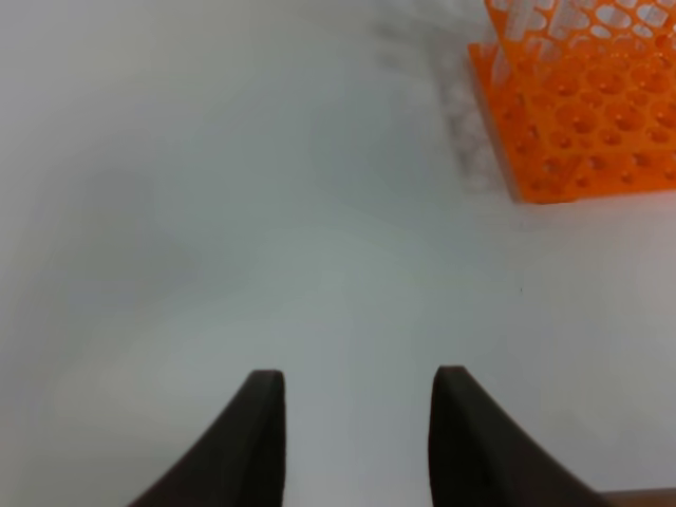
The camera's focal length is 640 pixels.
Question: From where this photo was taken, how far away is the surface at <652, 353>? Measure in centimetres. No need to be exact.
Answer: 42 cm

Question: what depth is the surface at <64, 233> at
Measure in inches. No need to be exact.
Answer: 17 in

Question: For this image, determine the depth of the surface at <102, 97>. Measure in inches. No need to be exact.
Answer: 20 in

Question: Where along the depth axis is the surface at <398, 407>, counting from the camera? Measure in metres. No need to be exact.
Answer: 0.38 m

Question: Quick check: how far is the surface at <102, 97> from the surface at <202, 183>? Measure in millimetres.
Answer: 115 mm

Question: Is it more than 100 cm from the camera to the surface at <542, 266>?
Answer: no

